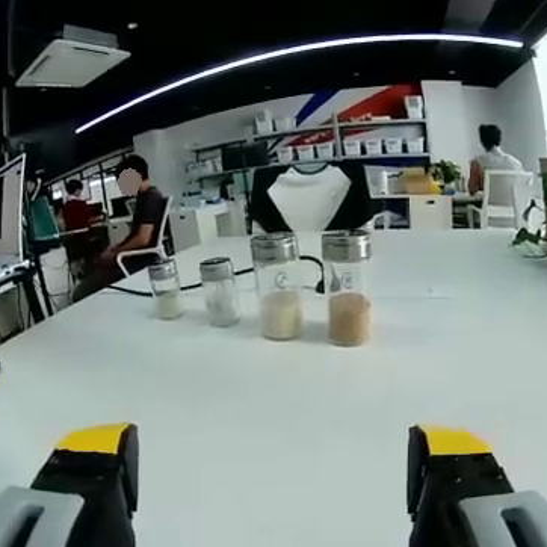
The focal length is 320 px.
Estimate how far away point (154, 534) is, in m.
0.147
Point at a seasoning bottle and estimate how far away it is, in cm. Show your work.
Position in the image: (274, 250)
Edges: (273, 235), (280, 339)
Span in pixels = sqrt((280 - 273)^2 + (339 - 235)^2) = 104 px
Actual span ≈ 12.7 cm
Distance = focal length * actual span / span in pixels = 320 * 12.7 / 104 = 39.1 cm
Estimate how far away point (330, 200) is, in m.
1.176
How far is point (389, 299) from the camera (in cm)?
47.1
